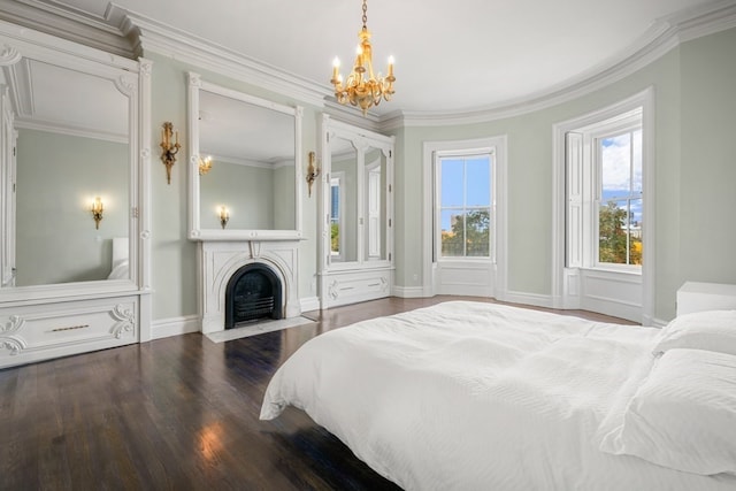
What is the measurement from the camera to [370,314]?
15.9ft

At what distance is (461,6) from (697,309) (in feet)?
10.6

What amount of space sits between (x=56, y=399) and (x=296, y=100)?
3.97 m

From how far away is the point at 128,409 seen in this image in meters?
2.20

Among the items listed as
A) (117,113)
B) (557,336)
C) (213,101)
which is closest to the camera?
(557,336)

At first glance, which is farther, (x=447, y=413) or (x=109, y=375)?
(x=109, y=375)

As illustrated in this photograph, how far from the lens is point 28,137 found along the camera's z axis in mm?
2912

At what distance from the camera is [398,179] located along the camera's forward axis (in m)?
6.23

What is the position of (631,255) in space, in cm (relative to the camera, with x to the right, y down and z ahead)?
(332, 13, 455)

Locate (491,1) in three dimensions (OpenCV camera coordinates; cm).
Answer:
(108, -214, 317)

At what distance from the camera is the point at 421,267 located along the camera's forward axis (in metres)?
6.18

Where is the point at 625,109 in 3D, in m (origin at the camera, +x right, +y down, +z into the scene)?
(3.01, -1.59, 4.23)

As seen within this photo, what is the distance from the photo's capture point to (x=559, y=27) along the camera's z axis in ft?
11.6

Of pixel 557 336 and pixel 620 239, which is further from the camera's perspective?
pixel 620 239

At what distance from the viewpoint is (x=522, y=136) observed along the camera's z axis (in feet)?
18.0

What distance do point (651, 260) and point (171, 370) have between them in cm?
474

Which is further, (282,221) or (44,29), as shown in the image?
(282,221)

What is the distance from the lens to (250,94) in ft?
14.2

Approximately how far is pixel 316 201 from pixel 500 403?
14.0 ft

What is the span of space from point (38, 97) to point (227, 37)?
1.74m

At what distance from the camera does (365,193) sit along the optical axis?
5.77 metres

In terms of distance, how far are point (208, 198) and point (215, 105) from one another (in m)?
1.06

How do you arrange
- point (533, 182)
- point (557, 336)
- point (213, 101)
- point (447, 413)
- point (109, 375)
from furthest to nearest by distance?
point (533, 182)
point (213, 101)
point (109, 375)
point (557, 336)
point (447, 413)
